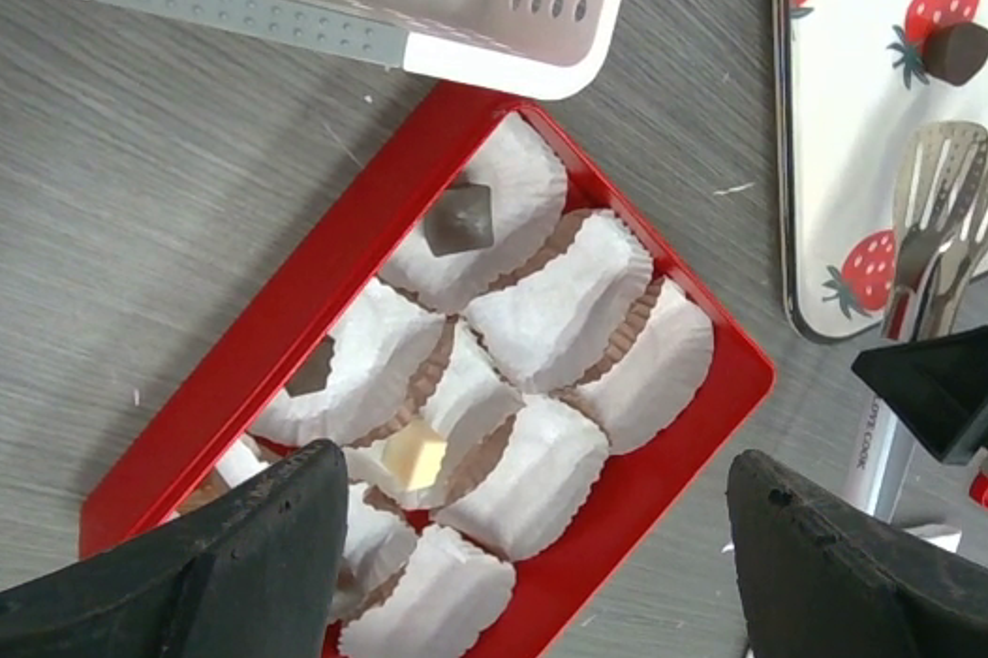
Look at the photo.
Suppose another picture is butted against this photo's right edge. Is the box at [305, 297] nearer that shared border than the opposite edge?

no

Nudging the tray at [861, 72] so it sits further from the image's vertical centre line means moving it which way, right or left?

right

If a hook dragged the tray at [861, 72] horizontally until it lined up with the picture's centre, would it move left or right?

left

